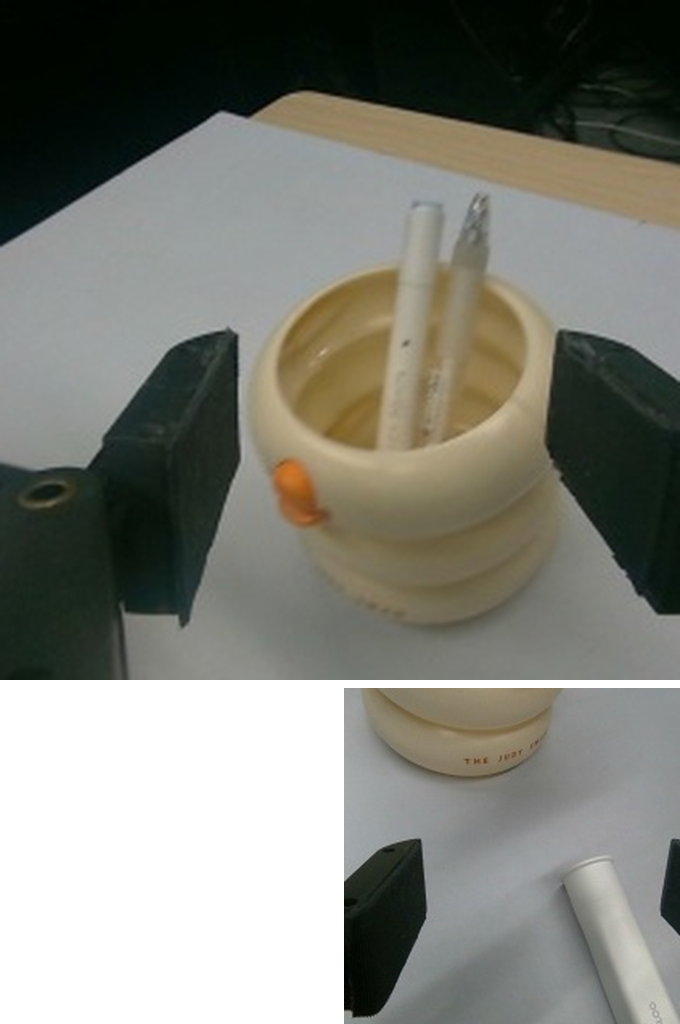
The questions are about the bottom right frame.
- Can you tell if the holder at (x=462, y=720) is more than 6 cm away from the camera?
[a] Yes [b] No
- [a] Yes
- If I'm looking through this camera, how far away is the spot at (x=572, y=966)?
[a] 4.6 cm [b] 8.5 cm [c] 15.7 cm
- [c] 15.7 cm
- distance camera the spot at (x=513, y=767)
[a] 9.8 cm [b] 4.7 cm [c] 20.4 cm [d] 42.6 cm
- [c] 20.4 cm
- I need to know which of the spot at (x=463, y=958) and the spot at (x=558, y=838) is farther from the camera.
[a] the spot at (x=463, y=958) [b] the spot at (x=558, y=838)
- [b] the spot at (x=558, y=838)
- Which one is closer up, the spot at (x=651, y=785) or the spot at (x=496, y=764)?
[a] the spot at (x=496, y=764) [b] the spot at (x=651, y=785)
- [a] the spot at (x=496, y=764)
